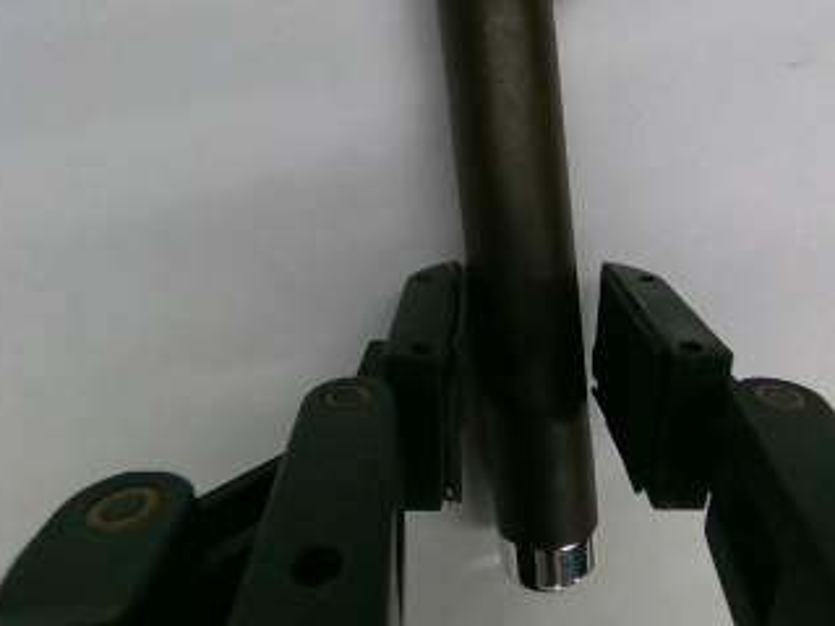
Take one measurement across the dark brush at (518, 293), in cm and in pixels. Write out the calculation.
Real span ≈ 1.7 cm
Edge pixels: (471, 298), (577, 287)
Span in the image = √((577 - 471)² + (298 - 287)²) = 107 px
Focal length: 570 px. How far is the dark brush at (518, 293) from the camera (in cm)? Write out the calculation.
Distance = focal length · real span / span in the image = 570 · 1.7 / 107 = 9.1 cm
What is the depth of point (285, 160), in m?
0.096
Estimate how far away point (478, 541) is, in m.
0.118
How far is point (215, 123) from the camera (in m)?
0.092
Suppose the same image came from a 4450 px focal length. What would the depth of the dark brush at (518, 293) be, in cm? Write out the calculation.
Distance = focal length · real span / span in the image = 4450 · 1.7 / 107 = 70.7 cm
